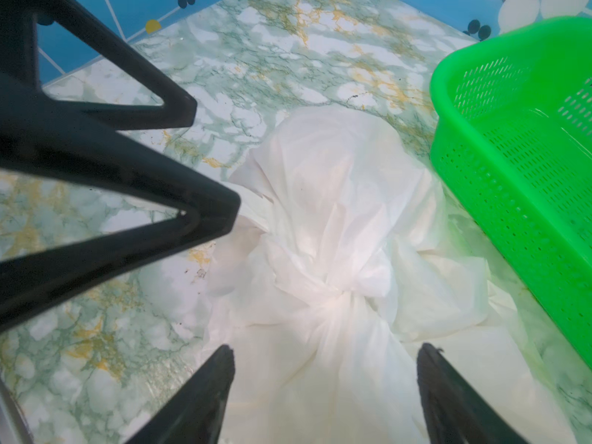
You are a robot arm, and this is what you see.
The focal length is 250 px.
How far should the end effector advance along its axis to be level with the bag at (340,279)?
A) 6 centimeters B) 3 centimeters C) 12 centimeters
B) 3 centimeters
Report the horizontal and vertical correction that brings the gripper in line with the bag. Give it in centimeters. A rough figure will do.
right 1 centimeter, then up 1 centimeter
